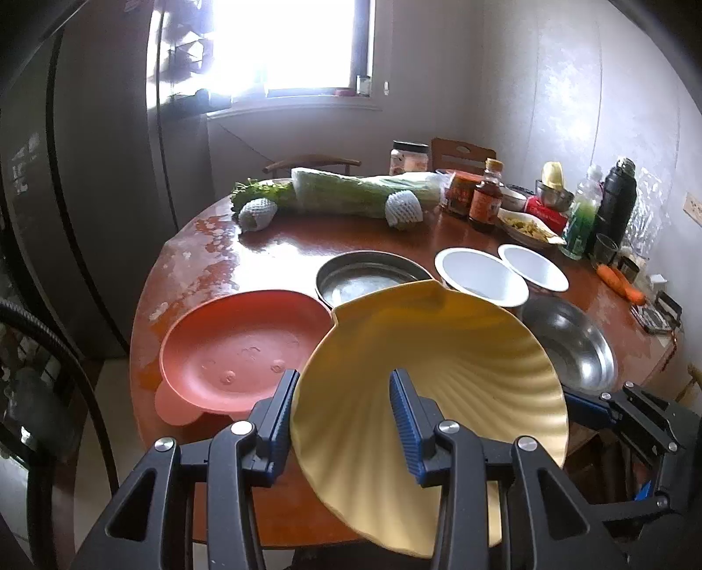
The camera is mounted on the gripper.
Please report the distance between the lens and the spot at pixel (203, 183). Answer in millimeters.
1046 millimeters.
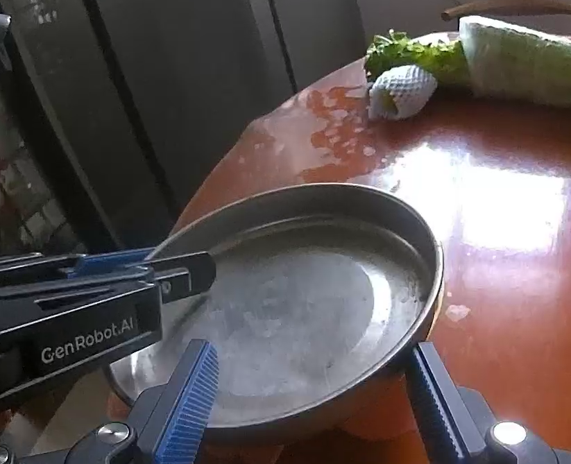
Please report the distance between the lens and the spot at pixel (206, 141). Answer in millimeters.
1091 millimeters.
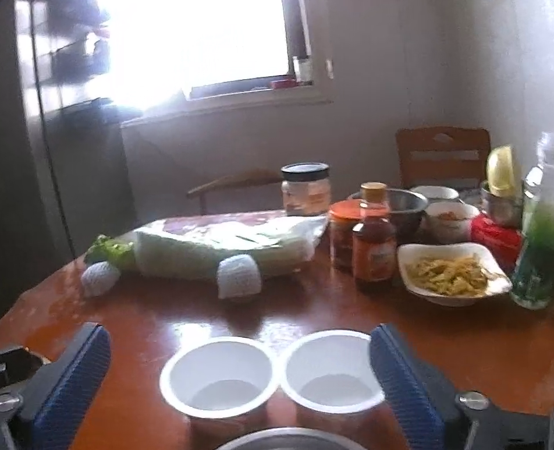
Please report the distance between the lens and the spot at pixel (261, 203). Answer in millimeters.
1532 millimeters.
